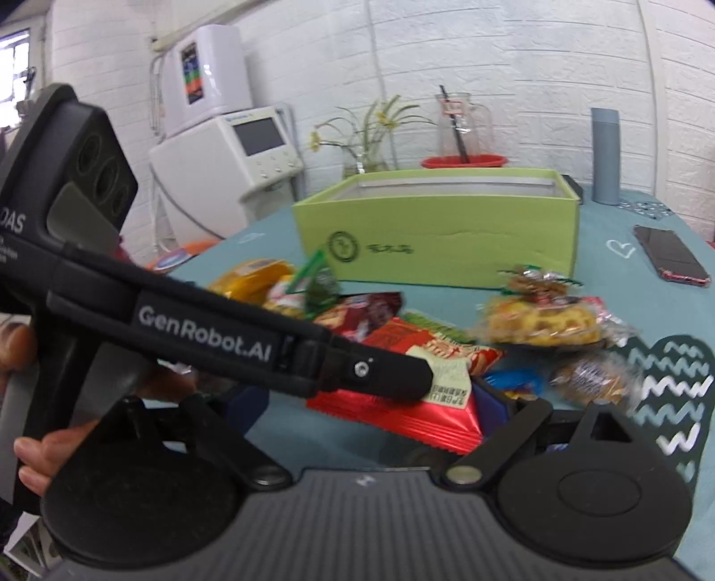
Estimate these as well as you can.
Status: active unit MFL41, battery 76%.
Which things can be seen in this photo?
There is a green box, several colourful wrapped packets, a vase with a plant, a grey cylinder and a white machine with a screen.
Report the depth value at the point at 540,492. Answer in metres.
0.046
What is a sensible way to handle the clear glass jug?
Grip it gently and keep it upright, since glass can break if squeezed or dropped.
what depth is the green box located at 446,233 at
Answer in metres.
0.291
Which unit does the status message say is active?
MFL41
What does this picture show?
A black hand-held gripper is holding a red packet above a blue-green table scattered with other packets, with a green box behind them.
